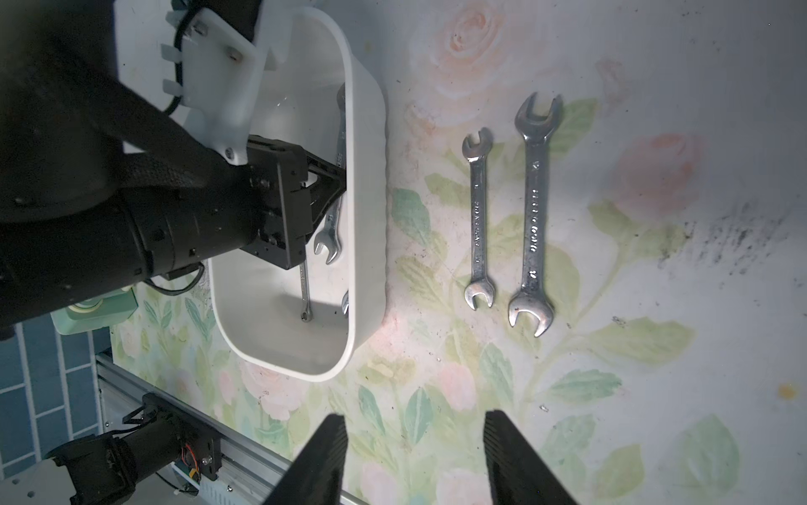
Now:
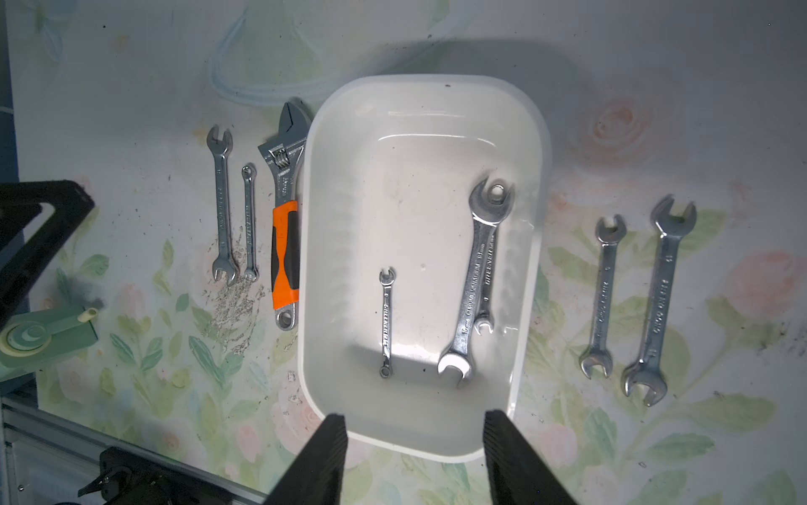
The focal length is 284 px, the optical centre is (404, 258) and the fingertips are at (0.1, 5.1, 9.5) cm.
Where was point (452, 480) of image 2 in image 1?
[369, 423]
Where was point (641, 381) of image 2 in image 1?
[523, 308]
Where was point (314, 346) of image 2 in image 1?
[233, 298]
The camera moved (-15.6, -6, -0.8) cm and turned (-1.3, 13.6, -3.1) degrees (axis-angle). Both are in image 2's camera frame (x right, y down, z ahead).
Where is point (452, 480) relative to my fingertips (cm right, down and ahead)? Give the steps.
In image 1: (369, 423)
Lens distortion: small
With the camera's turn undone = (369, 423) rotated by (1.3, -13.6, 3.1) degrees = (289, 421)
Disparity in x = 289 − 452 = -163 px
Pixels from centre = 289 − 404 = -115 px
Depth = (focal length × move right − pixels from centre × move ahead) ÷ disparity = (284 × (-15.6) − (-115) × (-0.8)) ÷ (-163) = (-4430.4 − 92) ÷ (-163) = -4522.4 ÷ (-163) = 27.7 cm
Right of the camera ≈ 4.7 cm
Down from the camera ≈ 20.2 cm
Offset = (right, down, depth) − fingertips = (4.7, 20.2, 27.7) − (0.1, 5.1, 9.5) = (4.6, 15.1, 18.2) cm
Would the fingertips close on that exact spot? no
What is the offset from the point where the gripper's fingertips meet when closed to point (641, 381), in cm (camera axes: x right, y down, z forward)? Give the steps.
In image 1: (523, 308)
Lens distortion: small
With the camera's turn undone = (523, 308) rotated by (1.3, -13.6, 3.1) degrees = (447, 303)
Disparity in x = 447 − 641 = -194 px
Pixels from centre = 447 − 404 = 43 px
Depth = (focal length × move right − pixels from centre × move ahead) ÷ disparity = (284 × (-15.6) − 43 × (-0.8)) ÷ (-194) = (-4430.4 − (-34.4)) ÷ (-194) = -4396 ÷ (-194) = 22.7 cm
Right of the camera ≈ 19.0 cm
Down from the camera ≈ 9.2 cm
Offset = (right, down, depth) − fingertips = (19.0, 9.2, 22.7) − (0.1, 5.1, 9.5) = (18.9, 4.1, 13.2) cm
Would the fingertips close on that exact spot? no
